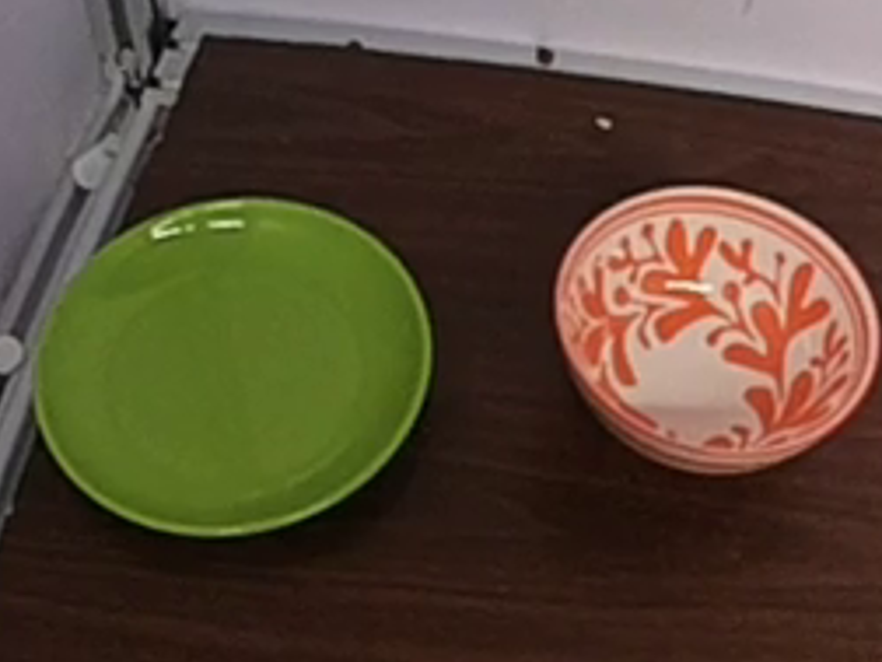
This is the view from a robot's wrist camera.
**If this photo were mirrored left to right, would the orange-patterned bowl at (715, 316) end up on the right half?**
no

**Would pulling the orange-patterned bowl at (715, 316) to the left bring it closer to the centre of the photo?**
yes

